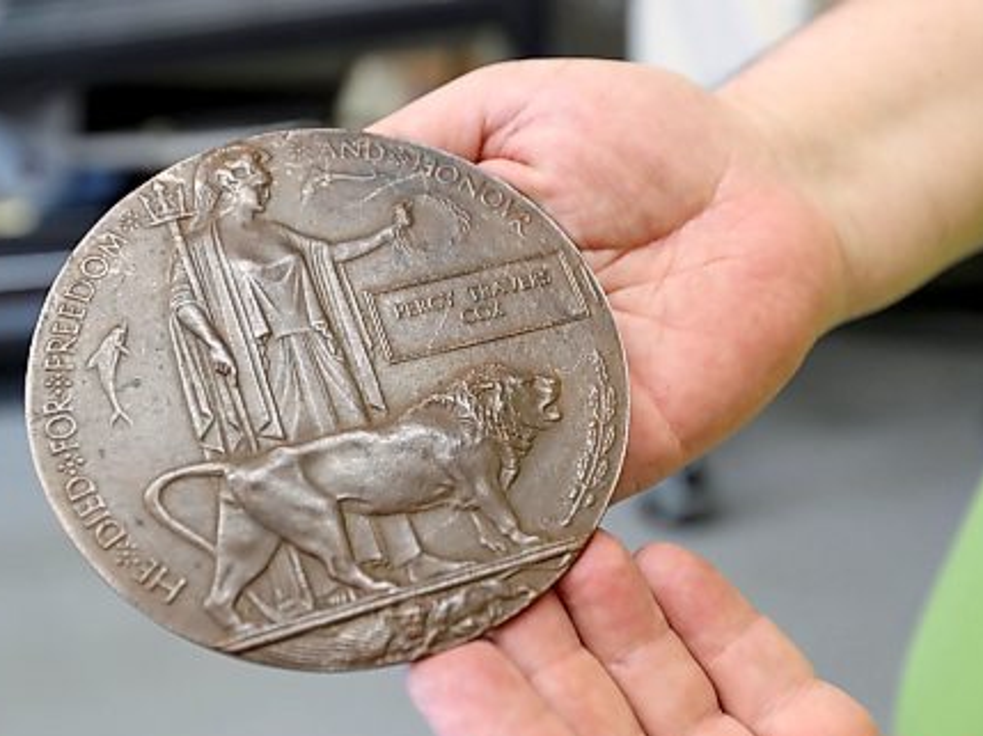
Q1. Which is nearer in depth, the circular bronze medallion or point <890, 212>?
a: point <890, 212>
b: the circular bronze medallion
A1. b

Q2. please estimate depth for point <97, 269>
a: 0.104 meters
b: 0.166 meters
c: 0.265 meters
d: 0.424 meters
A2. d

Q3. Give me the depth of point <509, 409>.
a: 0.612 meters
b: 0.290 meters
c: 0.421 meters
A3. c

